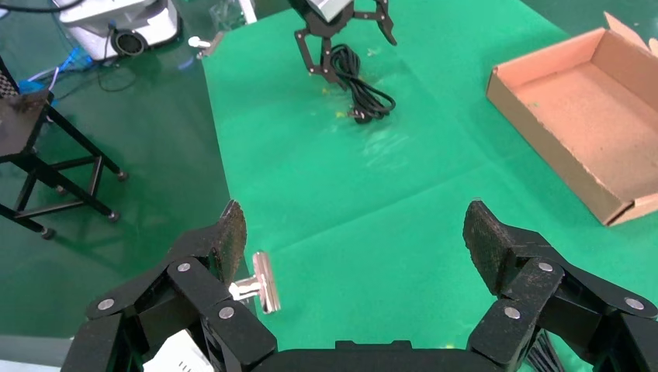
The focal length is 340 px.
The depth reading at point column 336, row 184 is 45 cm.
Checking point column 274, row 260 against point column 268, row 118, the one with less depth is point column 274, row 260.
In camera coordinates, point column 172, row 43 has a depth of 213 cm.
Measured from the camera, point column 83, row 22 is 184 cm away.
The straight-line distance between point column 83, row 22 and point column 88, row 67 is 29 cm.
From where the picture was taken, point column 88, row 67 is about 205 cm away.
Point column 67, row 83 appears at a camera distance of 198 cm.
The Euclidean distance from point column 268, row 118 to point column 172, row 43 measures 200 cm.
